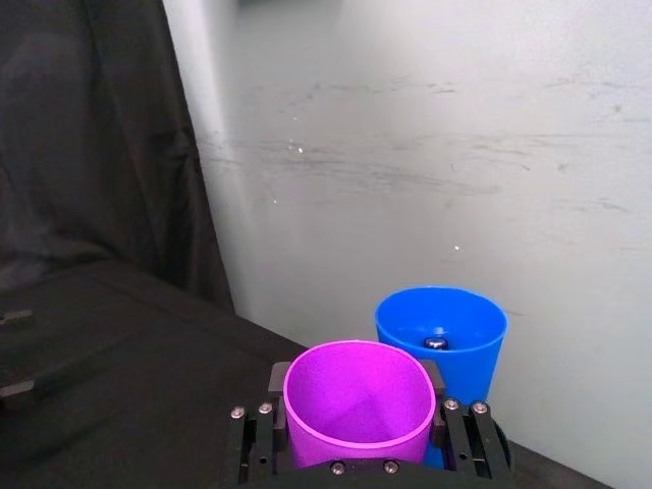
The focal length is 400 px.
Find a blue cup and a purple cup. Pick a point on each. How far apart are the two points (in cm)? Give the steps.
Blue cup: at (413, 316), depth ≈ 22.7 cm
Purple cup: at (359, 397), depth ≈ 16.6 cm
Gap in the image plane ≈ 4.2 cm
Depth gap = 22.7 − 16.6 = 6.1 cm
Distance = √(gap in the image plane² + depth gap²) = √(4.2² + 6.1²) = 7.4 cm
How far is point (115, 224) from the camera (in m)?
0.762
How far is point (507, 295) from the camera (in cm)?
61.4
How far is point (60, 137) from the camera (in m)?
0.669
